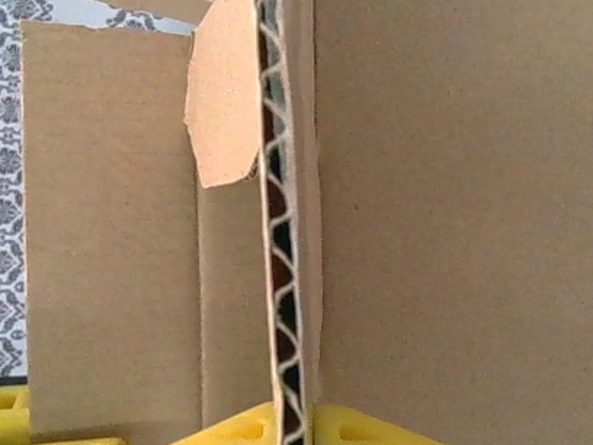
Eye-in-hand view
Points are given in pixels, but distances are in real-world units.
[request] distance pixel (539, 58) and pixel (491, 83)
[reply] ~19 millimetres
[request] Report the point-to-point distance between pixel (31, 176) and pixel (506, 79).
[reply] ~167 millimetres
[request] Pixel (419, 77) is how far from pixel (365, 74)?
[reply] ~15 millimetres
